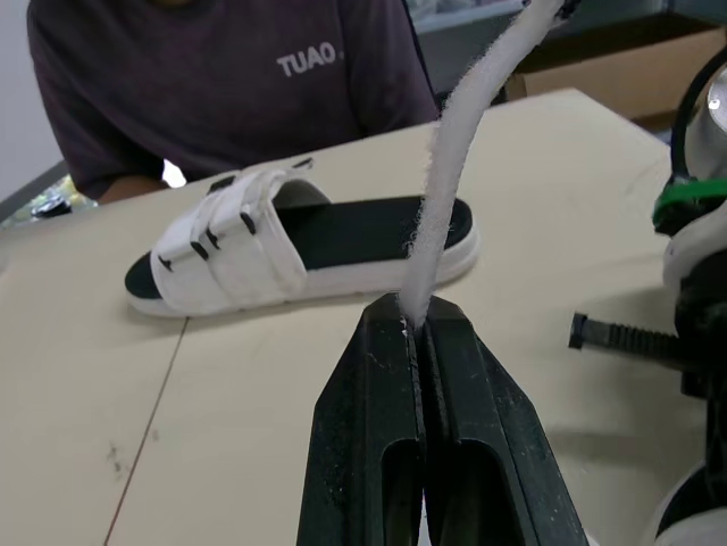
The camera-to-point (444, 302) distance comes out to 8.2 cm.
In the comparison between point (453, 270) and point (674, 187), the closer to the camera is point (674, 187).
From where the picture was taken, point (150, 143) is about 62.2 cm away.
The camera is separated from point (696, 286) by 14.8 cm.
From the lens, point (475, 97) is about 6.9 cm away.
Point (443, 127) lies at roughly 7.1 cm from the camera.
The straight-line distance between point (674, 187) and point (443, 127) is 15.1 cm.
